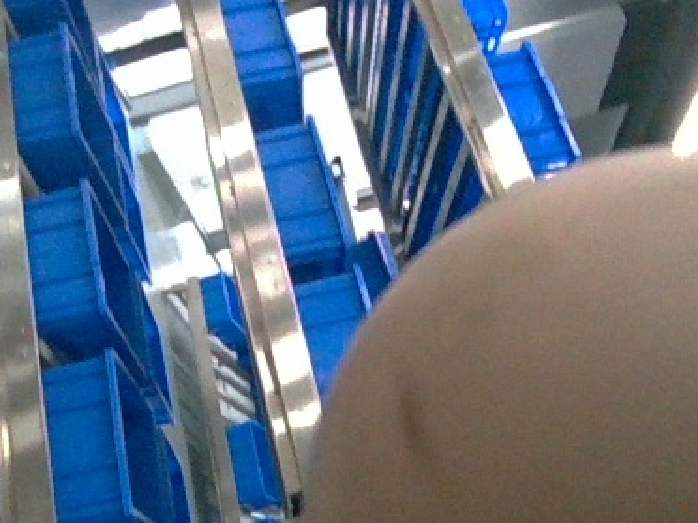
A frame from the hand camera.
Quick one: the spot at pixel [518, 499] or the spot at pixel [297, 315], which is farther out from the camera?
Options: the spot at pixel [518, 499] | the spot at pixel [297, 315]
the spot at pixel [297, 315]
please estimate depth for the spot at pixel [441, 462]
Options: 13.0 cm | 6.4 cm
6.4 cm
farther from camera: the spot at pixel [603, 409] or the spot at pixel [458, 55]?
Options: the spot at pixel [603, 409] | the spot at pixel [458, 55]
the spot at pixel [458, 55]
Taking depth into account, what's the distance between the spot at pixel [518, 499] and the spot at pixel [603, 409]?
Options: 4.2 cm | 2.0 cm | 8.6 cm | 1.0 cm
1.0 cm
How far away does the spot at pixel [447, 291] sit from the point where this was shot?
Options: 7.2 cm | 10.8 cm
7.2 cm
